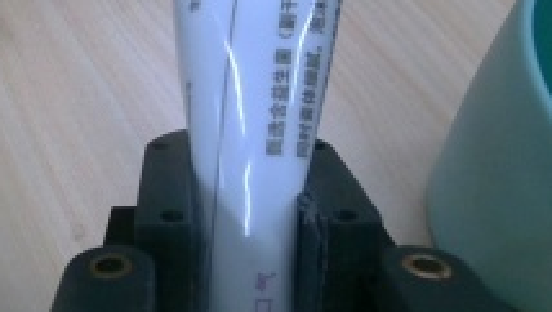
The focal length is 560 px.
Give the 3D distance separating pixel (x=352, y=192) and pixel (x=150, y=19). Give it in inches. A rough figure will do. Tell me briefly.
Answer:
Best guess: 7 inches.
From where the camera stands, is pixel (x=150, y=19) or pixel (x=161, y=256) closer? Tell me briefly.
Answer:
Pixel (x=161, y=256) is the nearer one.
camera distance: pixel (x=352, y=192) less than pixel (x=1, y=94)?
Answer:
Yes.
How far away from the viewer does pixel (x=223, y=125) sit? Give it in inches. A rough figure will do. Tell me briefly.
Answer:
3 inches from the camera.
Depth-wise, how much farther is pixel (x=344, y=76) than pixel (x=243, y=272)? Give it in inches. A rough figure will do. Tell me briefly.
Answer:
Around 6 inches deeper.
How far apart are pixel (x=1, y=94) and pixel (x=344, y=76) in real space, point to point? Give it in inches. A rough figure will do. Tell me briefly.
Answer:
I get 6 inches.
distance from pixel (x=223, y=125) to pixel (x=243, y=272)? Give it in inches. A rough figure will do. Tell me briefly.
Answer:
That's roughly 1 inch.
